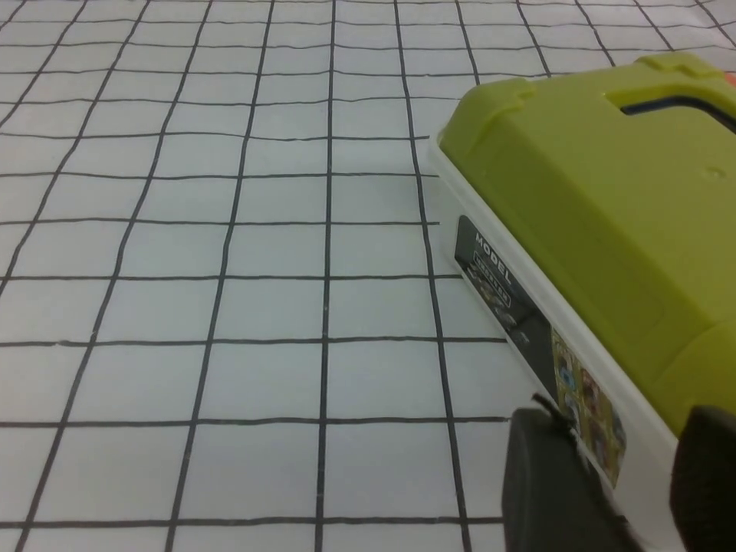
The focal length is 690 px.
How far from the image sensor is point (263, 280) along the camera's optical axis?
14.27 inches

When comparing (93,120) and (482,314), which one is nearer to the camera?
(482,314)

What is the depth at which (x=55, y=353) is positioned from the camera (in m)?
0.322

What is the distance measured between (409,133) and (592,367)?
27.7 cm

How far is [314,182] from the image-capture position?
1.415ft

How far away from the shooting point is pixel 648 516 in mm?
233

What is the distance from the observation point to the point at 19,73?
52.5 centimetres

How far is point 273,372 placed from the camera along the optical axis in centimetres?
31.7

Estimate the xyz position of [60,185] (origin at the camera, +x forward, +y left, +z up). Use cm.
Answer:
(41.9, 18.7, 5.5)

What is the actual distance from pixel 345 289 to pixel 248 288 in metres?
0.051

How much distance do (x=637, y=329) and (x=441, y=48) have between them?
1.362ft

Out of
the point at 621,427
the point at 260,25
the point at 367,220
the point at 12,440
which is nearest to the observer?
the point at 621,427

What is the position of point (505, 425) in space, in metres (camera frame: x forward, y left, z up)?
(0.299, -0.059, -0.065)

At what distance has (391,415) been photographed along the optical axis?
302 mm

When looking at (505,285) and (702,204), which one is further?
(505,285)

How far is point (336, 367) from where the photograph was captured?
1.051 feet

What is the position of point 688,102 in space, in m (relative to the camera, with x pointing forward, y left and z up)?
(0.308, -0.139, 0.076)

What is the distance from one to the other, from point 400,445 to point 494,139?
134mm

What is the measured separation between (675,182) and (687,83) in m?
0.085

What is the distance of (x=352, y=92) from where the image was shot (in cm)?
52.1

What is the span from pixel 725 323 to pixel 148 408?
0.226 m

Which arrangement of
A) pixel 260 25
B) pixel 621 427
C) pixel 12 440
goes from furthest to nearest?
pixel 260 25 > pixel 12 440 > pixel 621 427

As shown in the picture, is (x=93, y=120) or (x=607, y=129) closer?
(x=607, y=129)
